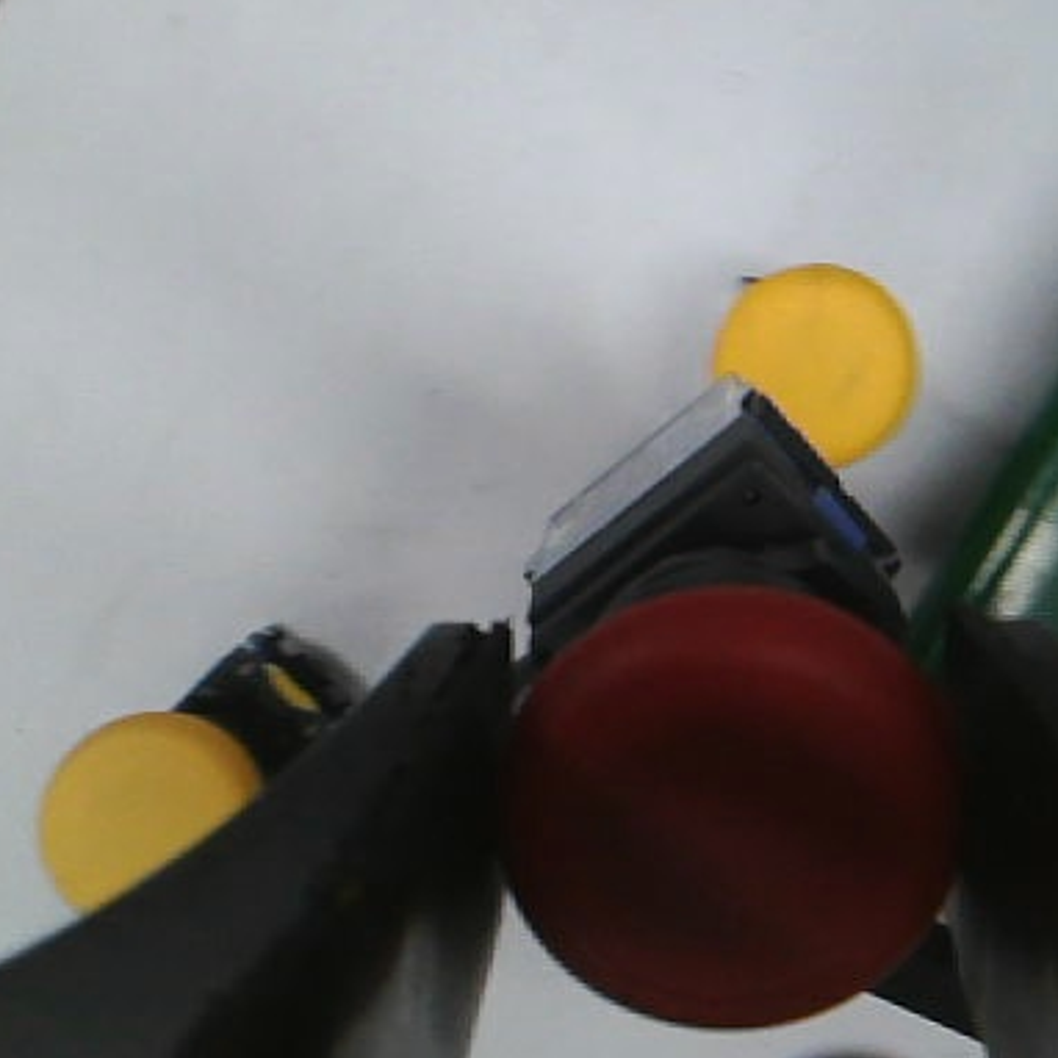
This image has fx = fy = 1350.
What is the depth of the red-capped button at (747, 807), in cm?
10.8
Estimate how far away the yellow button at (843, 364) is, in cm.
24.4
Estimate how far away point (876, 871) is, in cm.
10.7
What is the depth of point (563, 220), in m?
0.317
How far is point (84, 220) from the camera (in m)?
0.310
